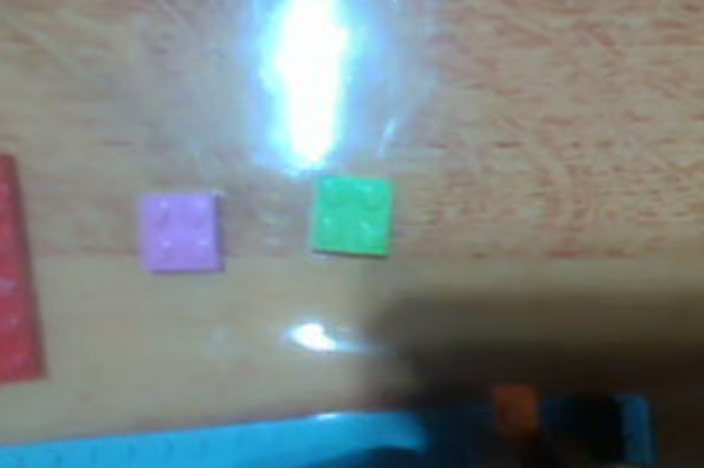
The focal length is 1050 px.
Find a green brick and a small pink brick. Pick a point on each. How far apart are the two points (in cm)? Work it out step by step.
Green brick: at (353, 201), depth ~ 22.5 cm
Small pink brick: at (178, 215), depth ~ 22.3 cm
Offset in the image plane ~ 3.7 cm
Depth offset = 22.5 - 22.3 = 0.2 cm
Distance = sqrt(offset in the image plane**2 + depth offset**2) = sqrt(3.7**2 + 0.2**2) = 3.7 cm
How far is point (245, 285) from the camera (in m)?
0.23
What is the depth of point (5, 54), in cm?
22.9
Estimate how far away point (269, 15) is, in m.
0.23
